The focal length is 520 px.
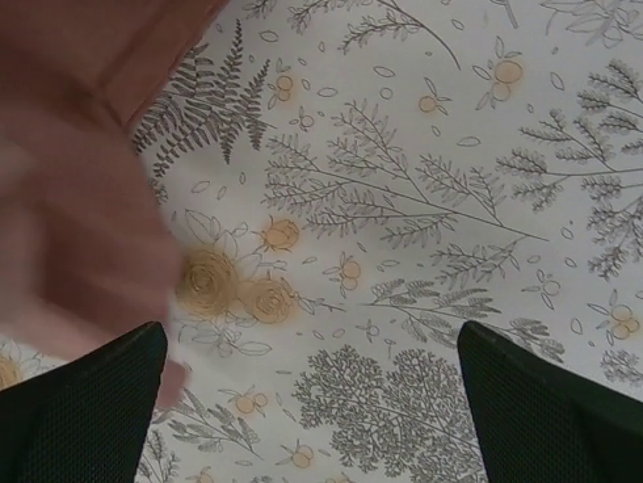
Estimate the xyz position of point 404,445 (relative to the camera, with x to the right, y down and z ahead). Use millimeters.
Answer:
(48, 118, 293)

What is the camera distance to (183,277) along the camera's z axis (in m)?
0.310

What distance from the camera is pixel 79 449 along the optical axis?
0.094 meters

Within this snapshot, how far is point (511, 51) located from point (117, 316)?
0.890 ft

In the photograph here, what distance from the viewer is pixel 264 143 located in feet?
0.963

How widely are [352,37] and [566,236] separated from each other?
6.04 inches

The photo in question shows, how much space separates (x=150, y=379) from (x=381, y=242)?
0.175 m

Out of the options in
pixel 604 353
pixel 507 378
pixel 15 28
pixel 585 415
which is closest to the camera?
pixel 585 415

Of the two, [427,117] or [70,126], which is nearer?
[427,117]

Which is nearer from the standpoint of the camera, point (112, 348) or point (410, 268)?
point (112, 348)

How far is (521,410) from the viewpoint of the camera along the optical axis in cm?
10.3

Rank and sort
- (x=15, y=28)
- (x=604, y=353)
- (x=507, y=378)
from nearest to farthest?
(x=507, y=378) < (x=604, y=353) < (x=15, y=28)

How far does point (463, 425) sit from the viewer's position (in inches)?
11.25

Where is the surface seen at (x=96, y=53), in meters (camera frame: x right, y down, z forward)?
(-0.130, -0.109, 0.300)

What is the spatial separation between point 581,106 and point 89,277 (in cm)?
29.5

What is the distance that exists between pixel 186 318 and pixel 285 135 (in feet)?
0.408

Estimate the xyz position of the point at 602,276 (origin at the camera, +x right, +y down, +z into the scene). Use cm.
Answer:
(14.5, 1.8, 26.5)

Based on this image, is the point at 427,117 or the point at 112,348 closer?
the point at 112,348

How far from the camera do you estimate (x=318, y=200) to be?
0.953 ft

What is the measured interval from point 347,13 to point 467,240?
0.449 ft

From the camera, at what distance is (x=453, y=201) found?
27.7cm

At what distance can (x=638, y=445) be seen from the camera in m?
0.066

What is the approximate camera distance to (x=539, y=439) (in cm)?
9.4
